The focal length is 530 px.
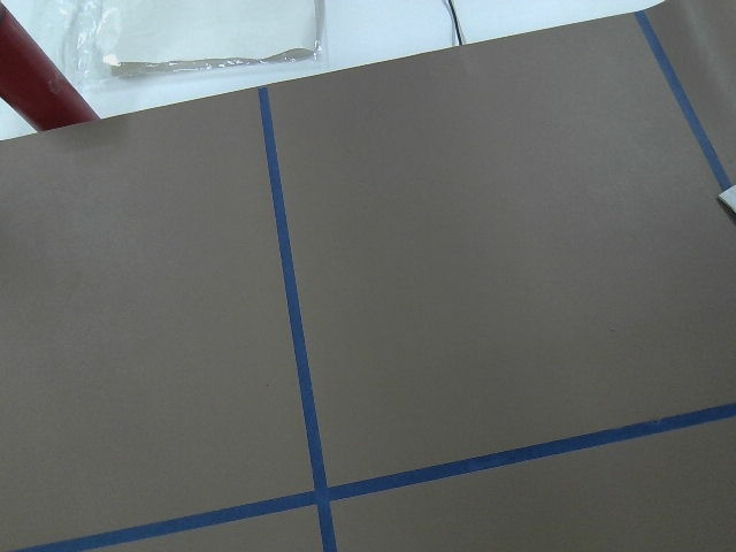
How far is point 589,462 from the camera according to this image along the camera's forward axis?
1.349 ft

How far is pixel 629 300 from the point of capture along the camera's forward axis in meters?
0.453

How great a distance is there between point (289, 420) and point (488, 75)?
15.23 inches

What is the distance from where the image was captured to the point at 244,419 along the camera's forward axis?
44.0 cm

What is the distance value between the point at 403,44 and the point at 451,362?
1.451ft

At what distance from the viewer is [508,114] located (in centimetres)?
52.5

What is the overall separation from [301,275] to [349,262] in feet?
0.144

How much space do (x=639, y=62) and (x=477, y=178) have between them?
212mm

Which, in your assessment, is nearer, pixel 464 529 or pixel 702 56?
pixel 464 529

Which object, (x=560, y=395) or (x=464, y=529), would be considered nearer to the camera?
(x=464, y=529)

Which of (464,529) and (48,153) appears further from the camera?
(48,153)

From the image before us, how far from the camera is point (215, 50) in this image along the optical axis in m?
0.702

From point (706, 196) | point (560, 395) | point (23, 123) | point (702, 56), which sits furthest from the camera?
point (23, 123)

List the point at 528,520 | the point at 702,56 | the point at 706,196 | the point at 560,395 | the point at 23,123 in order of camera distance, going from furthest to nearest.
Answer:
the point at 23,123 → the point at 702,56 → the point at 706,196 → the point at 560,395 → the point at 528,520

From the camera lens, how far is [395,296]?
1.537 feet

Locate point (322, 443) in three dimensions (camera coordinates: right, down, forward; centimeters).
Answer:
(-3.7, 13.2, 43.0)

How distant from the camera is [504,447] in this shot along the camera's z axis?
1.376ft

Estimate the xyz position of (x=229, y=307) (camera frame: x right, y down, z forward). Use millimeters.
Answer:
(-124, 25, 475)

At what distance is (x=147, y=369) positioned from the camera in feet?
1.511

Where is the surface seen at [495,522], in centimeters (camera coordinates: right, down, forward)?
(9.5, 18.3, 40.2)

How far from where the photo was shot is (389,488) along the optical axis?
16.34 inches

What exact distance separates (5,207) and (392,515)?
46.9 cm

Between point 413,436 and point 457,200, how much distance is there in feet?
0.706
